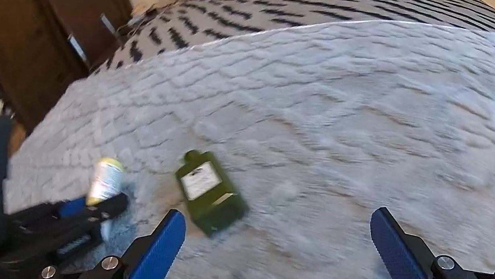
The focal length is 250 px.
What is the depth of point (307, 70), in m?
0.30
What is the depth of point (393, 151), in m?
0.19
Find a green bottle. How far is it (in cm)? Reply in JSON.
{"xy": [210, 193], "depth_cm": 17.1}
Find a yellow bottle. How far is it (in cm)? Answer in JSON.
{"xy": [106, 181], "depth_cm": 19.0}
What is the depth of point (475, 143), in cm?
17.4
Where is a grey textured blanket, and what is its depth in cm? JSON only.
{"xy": [357, 143], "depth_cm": 20.6}
